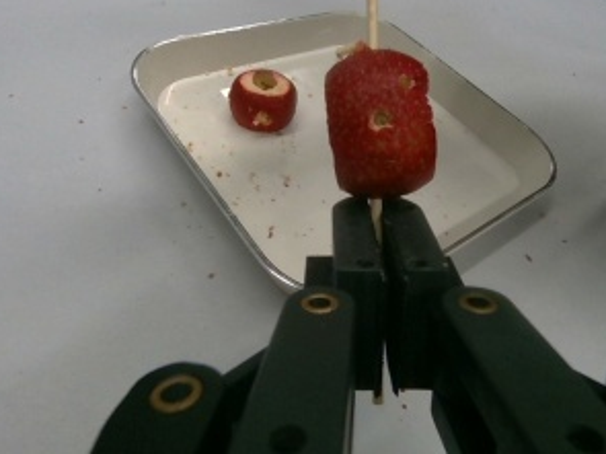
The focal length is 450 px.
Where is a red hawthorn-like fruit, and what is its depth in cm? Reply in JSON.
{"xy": [376, 85], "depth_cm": 7.7}
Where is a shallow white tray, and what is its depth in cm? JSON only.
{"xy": [263, 171], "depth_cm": 18.2}
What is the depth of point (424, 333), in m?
0.072
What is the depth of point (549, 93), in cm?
28.1
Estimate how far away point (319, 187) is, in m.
0.182
